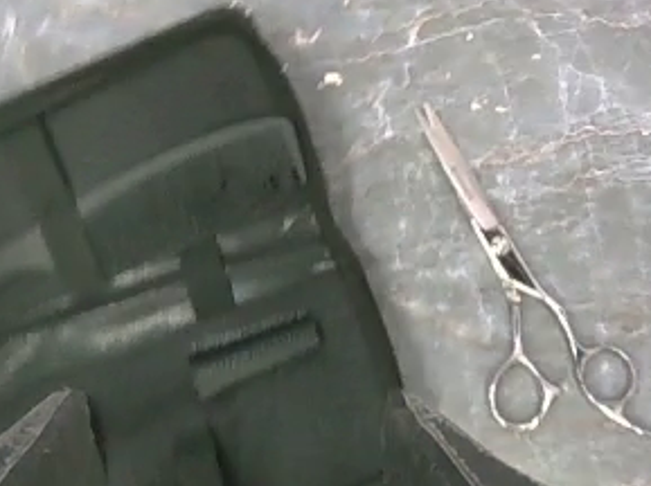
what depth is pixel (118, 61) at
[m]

0.368 m

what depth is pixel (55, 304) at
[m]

0.374 m

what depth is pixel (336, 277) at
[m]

0.365 m

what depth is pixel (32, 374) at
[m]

0.371 m

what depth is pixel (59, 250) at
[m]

0.372 m

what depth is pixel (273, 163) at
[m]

0.367 m

